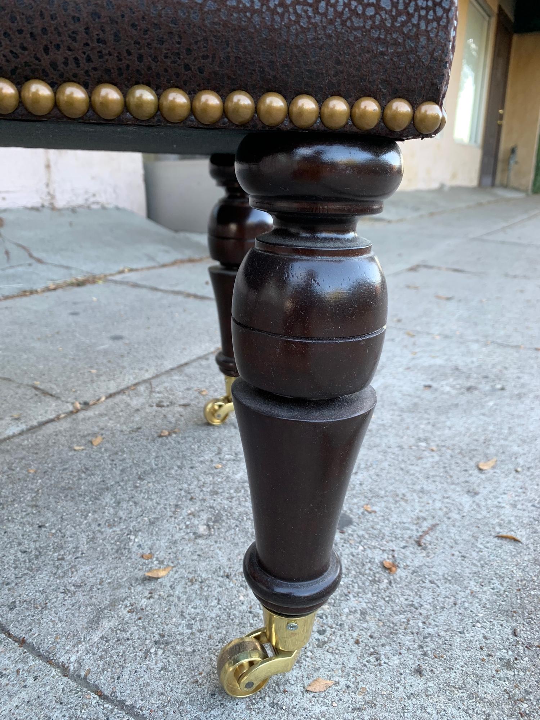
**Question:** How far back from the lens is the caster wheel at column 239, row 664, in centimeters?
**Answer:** 49 cm

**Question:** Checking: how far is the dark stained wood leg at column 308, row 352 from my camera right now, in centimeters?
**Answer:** 44 cm

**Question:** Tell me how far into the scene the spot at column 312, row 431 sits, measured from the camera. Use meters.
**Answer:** 0.45 m

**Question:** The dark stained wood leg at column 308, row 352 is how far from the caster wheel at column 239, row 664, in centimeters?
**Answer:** 20 cm

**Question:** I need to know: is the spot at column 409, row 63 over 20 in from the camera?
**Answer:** No

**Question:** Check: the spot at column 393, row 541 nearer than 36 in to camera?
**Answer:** Yes

